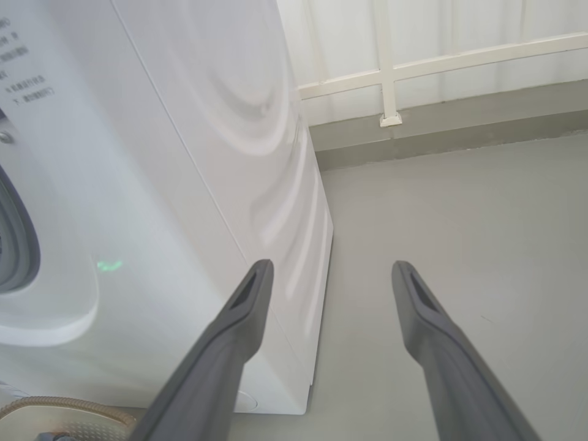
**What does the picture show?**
A gripper's two dark fingers are held open over a plain grey floor, beside a white front-loading washing machine.

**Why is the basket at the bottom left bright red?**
The basket isn't red; it's beige.

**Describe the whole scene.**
A white washing machine with a round door stands on the left of a smooth grey floor, with part of a woven-looking basket below it. Behind the floor are a low grey kerb and a pale railing in front of white panels. Two dark gripper fingers reach in from the bottom edge.

**Could you estimate how far point (90,392) is from the camera?**
0.461 m

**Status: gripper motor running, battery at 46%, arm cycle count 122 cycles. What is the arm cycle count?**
The arm cycle count is 122 cycles.

